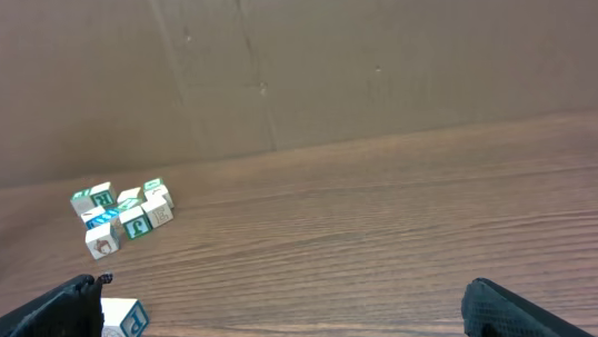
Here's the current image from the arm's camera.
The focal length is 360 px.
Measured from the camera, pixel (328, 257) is 37.5 centimetres away.
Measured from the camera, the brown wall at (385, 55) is 55.1 centimetres away.
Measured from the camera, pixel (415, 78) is 56.1 centimetres away.
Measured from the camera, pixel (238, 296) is 35.3 centimetres away.
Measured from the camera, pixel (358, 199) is 46.0 centimetres away.
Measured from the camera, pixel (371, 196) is 46.1 centimetres away.
